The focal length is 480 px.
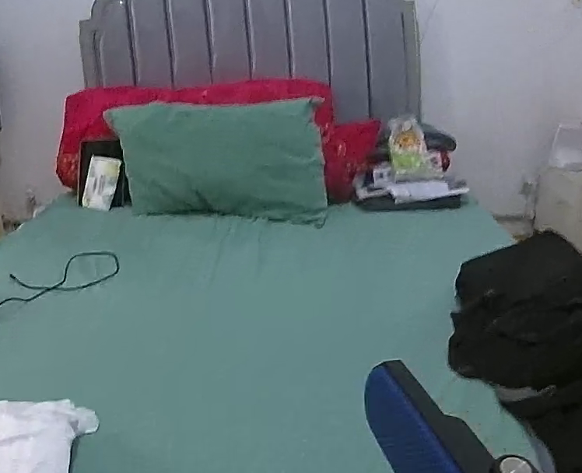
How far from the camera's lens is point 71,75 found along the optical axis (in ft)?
6.053

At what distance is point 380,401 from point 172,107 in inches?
54.83

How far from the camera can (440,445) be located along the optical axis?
8.8 centimetres

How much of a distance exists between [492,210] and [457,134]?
1.358 ft

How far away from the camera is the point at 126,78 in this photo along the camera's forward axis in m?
1.848

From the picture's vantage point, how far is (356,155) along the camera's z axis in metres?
1.484

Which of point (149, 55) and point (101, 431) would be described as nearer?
point (101, 431)

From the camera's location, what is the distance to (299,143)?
132.9 cm

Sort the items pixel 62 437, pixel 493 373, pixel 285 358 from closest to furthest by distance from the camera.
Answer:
pixel 62 437, pixel 493 373, pixel 285 358

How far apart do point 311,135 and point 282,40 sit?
0.702m

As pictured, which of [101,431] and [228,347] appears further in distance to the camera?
[228,347]

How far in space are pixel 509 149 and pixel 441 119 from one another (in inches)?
15.13

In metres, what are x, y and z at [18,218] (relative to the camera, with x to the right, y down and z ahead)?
(-1.301, -0.084, 2.039)

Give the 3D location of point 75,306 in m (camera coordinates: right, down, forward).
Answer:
(-0.408, 0.139, 0.848)

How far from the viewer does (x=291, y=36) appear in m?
1.818

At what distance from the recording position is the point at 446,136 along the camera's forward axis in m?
1.616

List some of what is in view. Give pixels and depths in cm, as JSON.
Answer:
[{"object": "green bed", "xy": [233, 337], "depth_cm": 78.2}, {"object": "black clothes", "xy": [559, 337], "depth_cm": 56.8}]

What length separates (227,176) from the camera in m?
1.340
